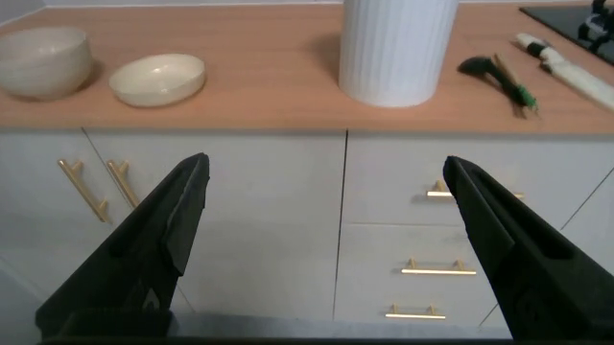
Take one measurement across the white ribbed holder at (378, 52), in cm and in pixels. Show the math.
Real span ≈ 14.3 cm
Edges: (340, 51), (444, 54)
Span in pixels = √((444 − 340)² + (54 − 51)²) = 104 px
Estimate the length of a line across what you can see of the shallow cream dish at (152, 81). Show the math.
Real span ≈ 12.8 cm
Edges: (111, 87), (205, 74)
Span in pixels = √((205 − 111)² + (87 − 74)²) = 95 px
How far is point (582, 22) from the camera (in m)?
0.649
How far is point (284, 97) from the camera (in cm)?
46.7
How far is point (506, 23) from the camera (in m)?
0.653
